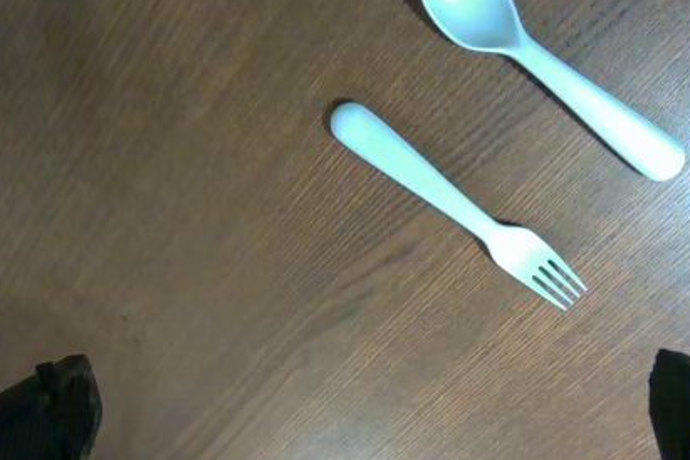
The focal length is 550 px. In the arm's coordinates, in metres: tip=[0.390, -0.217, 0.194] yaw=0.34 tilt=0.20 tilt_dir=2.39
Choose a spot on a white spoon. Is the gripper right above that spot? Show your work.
White spoon: pixel (467, 0)
Where the gripper would land: (397, 161)
Gap right in the image ≈ 0.031 m
Gap up in the image ≈ 0.079 m
Image right, in the arm's axes = (cos(yaw), sin(yaw)) = (cos(0.34), sin(0.34)) = (0.943, 0.333)
Image up, in the arm's axes = (-sin(yaw), cos(yaw)) = (-0.333, 0.943)
Move = gap right * image right + gap up * image up = 0.031 * (0.943, 0.333) + 0.079 * (-0.333, 0.943) = (0.003, 0.085) m
Target = tip + move = (0.390, -0.217) + (0.003, 0.085) = (0.393, -0.132) m
Length of the move = sqrt(0.003^2 + 0.085^2) = 0.085 m
Lined up (within 0.02 m)? 0.085 >= 0.02, so no
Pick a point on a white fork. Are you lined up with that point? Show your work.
White fork: pixel (519, 249)
Where the gripper would land: (397, 161)
Gap right in the image ≈ 0.066 m
Gap up in the image ≈ -0.047 m
Image right, in the arm's axes = (cos(yaw), sin(yaw)) = (cos(0.34), sin(0.34)) = (0.943, 0.333)
Image up, in the arm's axes = (-sin(yaw), cos(yaw)) = (-0.333, 0.943)
Move = gap right * image right + gap up * image up = 0.066 * (0.943, 0.333) + (-0.047) * (-0.333, 0.943) = (0.078, -0.022) m
Target = tip + move = (0.390, -0.217) + (0.078, -0.022) = (0.468, -0.239) m
Length of the move = sqrt(0.078^2 + (-0.022)^2) = 0.081 m
Lined up (within 0.02 m)? 0.081 >= 0.02, so no
